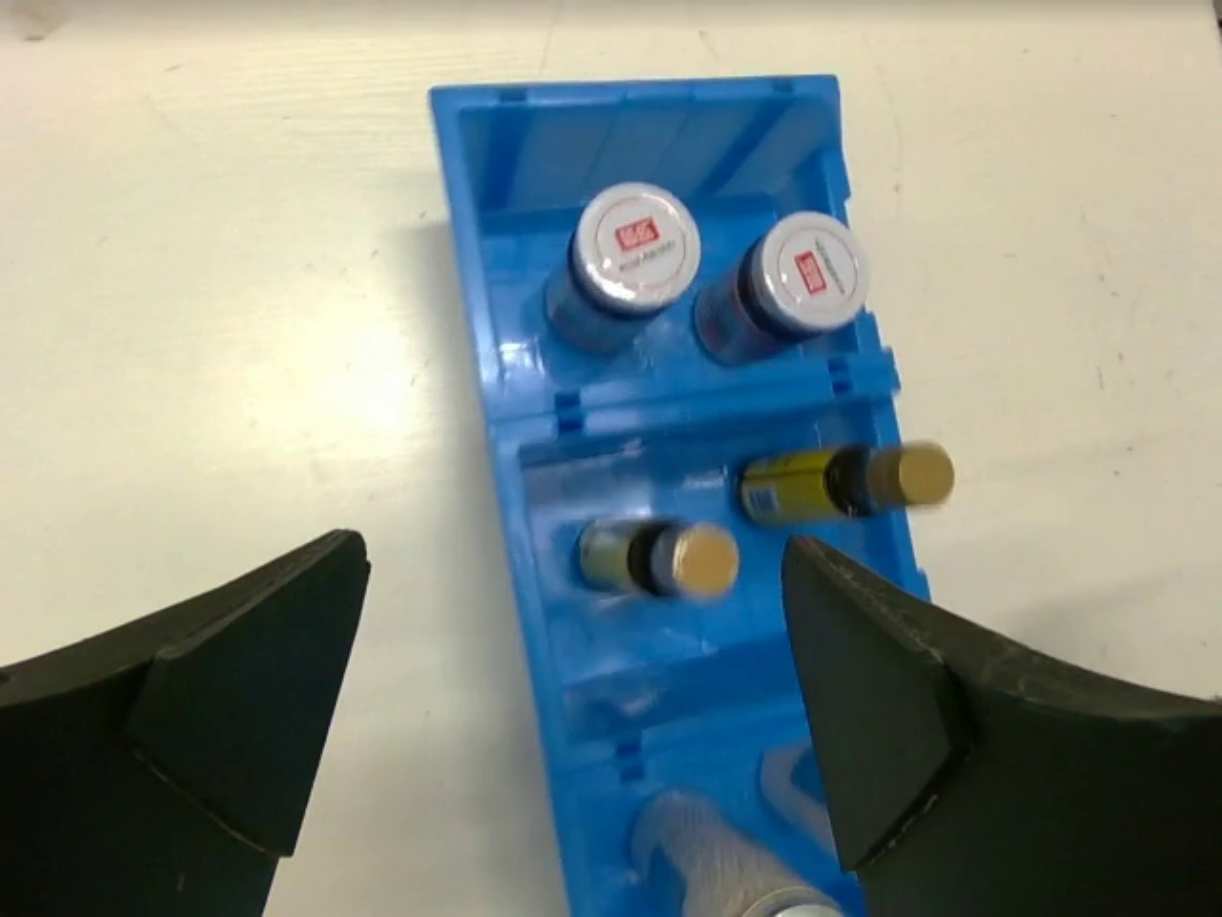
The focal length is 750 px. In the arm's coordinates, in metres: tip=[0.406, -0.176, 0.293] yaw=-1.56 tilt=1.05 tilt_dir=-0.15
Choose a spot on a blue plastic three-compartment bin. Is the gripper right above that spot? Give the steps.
Blue plastic three-compartment bin: pixel (659, 692)
Where the gripper would land: (456, 566)
Offset right in the image ≈ 0.101 m
Offset up in the image ≈ -0.064 m
Image right, in the arm's axes = (cos(yaw), sin(yaw)) = (cos(-1.56), sin(-1.56)) = (0.011, -1.000)
Image up, in the arm's axes = (-sin(yaw), cos(yaw)) = (1.000, 0.011)
Move = offset right · image right + offset up · image up = 0.101 · (0.011, -1.000) + (-0.064) · (1.000, 0.011) = (-0.063, -0.102) m
New position = tip + move = (0.406, -0.176) + (-0.063, -0.102) = (0.343, -0.278) m
Length of the move = √((-0.063)² + (-0.102)²) = 0.120 m
Lined up (within 0.02 m)? 0.120 ≥ 0.02, so no
